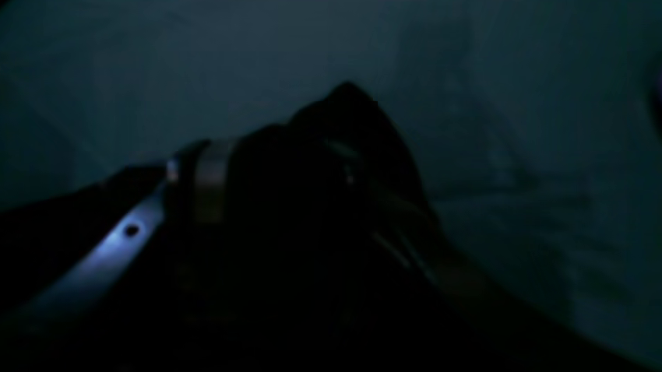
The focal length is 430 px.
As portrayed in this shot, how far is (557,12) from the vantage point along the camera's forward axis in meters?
0.259

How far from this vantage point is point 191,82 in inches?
13.12

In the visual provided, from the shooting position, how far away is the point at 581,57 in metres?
0.245

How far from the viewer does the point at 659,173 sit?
214 mm

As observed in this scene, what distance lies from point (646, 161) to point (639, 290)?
61mm

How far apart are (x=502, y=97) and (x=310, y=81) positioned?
12.0cm

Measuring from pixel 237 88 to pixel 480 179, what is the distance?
18.1cm

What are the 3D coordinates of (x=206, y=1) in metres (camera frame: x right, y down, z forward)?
(-0.110, -0.162, 0.364)

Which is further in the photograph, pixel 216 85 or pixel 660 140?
pixel 216 85

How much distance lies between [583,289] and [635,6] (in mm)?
156

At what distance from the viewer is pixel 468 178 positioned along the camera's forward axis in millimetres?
239

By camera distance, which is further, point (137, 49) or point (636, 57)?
point (137, 49)

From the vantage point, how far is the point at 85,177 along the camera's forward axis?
0.334 meters

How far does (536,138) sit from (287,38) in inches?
7.18

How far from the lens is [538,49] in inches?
9.98

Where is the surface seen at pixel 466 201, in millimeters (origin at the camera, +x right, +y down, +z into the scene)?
(70, 8, 235)

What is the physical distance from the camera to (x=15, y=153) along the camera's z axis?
38.5 centimetres

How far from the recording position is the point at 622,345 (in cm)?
19.5

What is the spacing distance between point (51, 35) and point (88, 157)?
7.89 inches

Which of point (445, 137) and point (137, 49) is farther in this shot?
point (137, 49)

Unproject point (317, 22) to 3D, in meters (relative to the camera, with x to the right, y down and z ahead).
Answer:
(-0.011, -0.121, 0.314)
